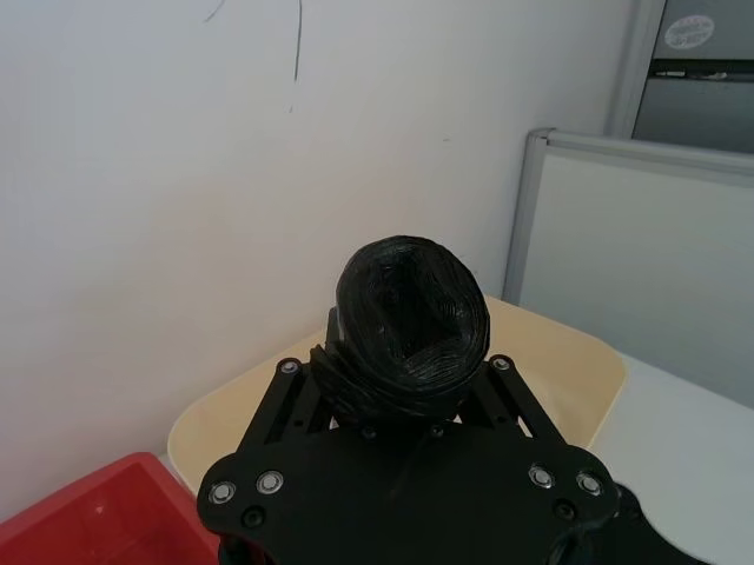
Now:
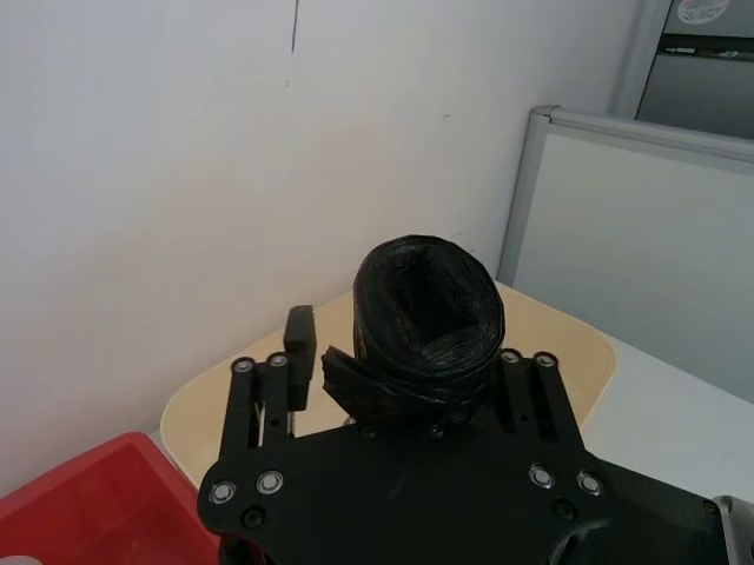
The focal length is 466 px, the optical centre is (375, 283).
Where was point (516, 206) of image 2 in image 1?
[518, 226]
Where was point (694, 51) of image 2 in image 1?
[684, 74]
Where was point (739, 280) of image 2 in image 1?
[745, 292]
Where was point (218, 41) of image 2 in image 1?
[225, 67]
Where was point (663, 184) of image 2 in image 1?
[663, 199]
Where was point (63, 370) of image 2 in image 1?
[71, 390]
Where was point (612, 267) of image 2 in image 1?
[616, 284]
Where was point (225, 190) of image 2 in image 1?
[232, 210]
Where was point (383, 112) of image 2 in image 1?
[384, 134]
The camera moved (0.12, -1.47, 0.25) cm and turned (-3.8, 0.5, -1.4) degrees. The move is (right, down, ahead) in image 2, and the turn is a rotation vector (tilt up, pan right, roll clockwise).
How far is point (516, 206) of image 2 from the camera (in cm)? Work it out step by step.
In image 1: (518, 226)
Lens distortion: small
Without the rotation = (518, 226) rotated by (3.8, -0.5, 1.4) degrees = (517, 198)
Parallax in y = 198 − 206 = -8 px, too small to triangulate
Estimated depth ≈ 87.0 cm
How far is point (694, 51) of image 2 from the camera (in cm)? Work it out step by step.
In image 1: (684, 74)
Lens distortion: small
Without the rotation = (684, 74) rotated by (3.8, -0.5, 1.4) degrees = (694, 45)
Parallax in y = 45 − 51 = -6 px, too small to triangulate
Estimated depth ≈ 95.5 cm
